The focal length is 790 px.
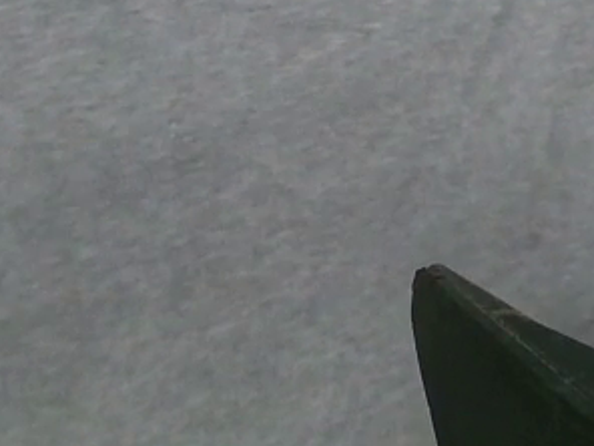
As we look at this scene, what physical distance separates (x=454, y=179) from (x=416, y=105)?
3.6 cm

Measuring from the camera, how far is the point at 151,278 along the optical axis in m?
0.292

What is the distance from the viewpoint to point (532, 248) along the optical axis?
0.364 m

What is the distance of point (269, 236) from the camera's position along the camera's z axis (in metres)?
0.311

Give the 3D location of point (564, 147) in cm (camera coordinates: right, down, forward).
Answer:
(12.1, -3.5, 36.8)

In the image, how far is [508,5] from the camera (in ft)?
1.151

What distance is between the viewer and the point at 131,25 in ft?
0.928

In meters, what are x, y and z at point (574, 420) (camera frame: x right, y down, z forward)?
(0.029, 0.021, 0.086)

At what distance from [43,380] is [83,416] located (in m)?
0.020

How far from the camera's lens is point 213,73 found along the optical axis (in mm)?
298

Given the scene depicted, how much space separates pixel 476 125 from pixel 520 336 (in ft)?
0.822

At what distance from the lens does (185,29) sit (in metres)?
0.292

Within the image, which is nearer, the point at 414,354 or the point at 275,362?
the point at 275,362

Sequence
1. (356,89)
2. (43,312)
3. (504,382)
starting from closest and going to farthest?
1. (504,382)
2. (43,312)
3. (356,89)

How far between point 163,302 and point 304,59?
11.0 cm

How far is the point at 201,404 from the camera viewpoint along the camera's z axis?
11.89 inches

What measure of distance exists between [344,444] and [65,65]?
0.187 meters

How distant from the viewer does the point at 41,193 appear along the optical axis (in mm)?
274

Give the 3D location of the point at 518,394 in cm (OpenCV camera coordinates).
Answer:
(2.7, 2.1, 10.2)

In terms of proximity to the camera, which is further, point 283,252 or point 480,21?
point 480,21

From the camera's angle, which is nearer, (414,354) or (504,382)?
(504,382)

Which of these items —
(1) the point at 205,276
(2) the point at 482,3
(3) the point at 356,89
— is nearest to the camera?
(1) the point at 205,276

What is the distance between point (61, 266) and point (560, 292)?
22.5 cm
